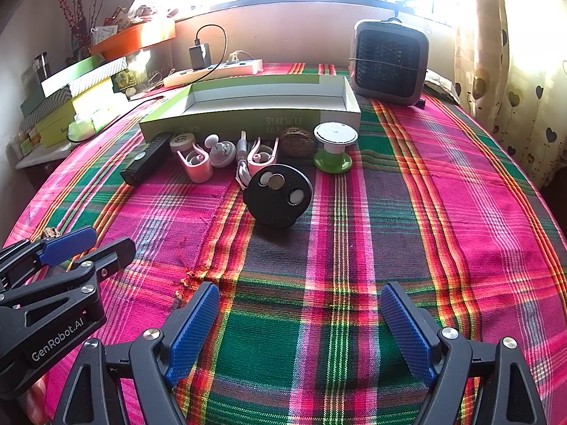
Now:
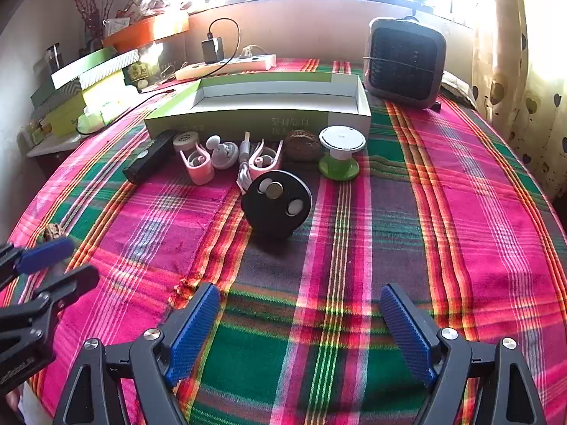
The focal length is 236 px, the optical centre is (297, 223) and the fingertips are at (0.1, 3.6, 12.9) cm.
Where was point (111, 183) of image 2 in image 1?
[107, 187]
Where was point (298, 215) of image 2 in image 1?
[300, 204]
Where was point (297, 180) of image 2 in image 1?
[297, 172]
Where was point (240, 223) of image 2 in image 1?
[243, 216]
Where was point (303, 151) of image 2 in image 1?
[299, 148]
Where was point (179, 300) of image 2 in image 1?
[187, 292]
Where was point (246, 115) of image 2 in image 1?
[240, 115]
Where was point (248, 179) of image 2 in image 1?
[247, 175]
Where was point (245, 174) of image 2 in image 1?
[244, 170]
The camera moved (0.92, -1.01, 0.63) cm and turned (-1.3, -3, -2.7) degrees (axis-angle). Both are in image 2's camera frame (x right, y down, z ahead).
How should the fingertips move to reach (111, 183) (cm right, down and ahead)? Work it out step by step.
In image 1: (107, 187)
Lens distortion: noticeable, but triangulation still works here
With the camera's turn undone = (107, 187) rotated by (1.3, 3, 2.7) degrees = (128, 175)
Parallax in x = 128 - 111 = 17 px
Pixels from centre = 128 - 297 = -169 px
Depth = (focal length × move right - pixels from centre × move ahead) / parallax = (236 × 0.92 - (-169) × 0.63) / 17 = (217.12 - (-106.47)) / 17 = 323.59 / 17 = 19.0 cm
Right of the camera ≈ -19.7 cm
Down from the camera ≈ -4.2 cm
Offset = (right, down, depth) - fingertips = (-19.7, -4.2, 19.0) - (0.1, 3.6, 12.9) = (-19.8, -7.8, 6.1) cm
Between the fingers? no
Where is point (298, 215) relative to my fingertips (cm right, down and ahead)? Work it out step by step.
In image 1: (300, 204)
Lens distortion: small
With the camera's turn undone = (300, 204) rotated by (1.3, 3, 2.7) degrees = (313, 199)
Parallax in y = 199 - 215 = -16 px
Pixels from centre = 199 - 223 = -24 px
Depth = (focal length × move down - pixels from centre × move ahead) / parallax = (236 × (-1.01) - (-24) × 0.63) / (-16) = (-238.36 - (-15.12)) / (-16) = -223.24 / (-16) = 14.0 cm
Right of the camera = (x - centre x) × depth / focal length = (298 - 297) × 14.0 / 236 = 0.1 cm
Down from the camera = (y - centre y) × depth / focal length = (215 - 223) × 14.0 / 236 = -0.5 cm
Offset = (right, down, depth) - fingertips = (0.1, -0.5, 14.0) - (0.1, 3.6, 12.9) = (0.0, -4.1, 1.1) cm
Between the fingers? no
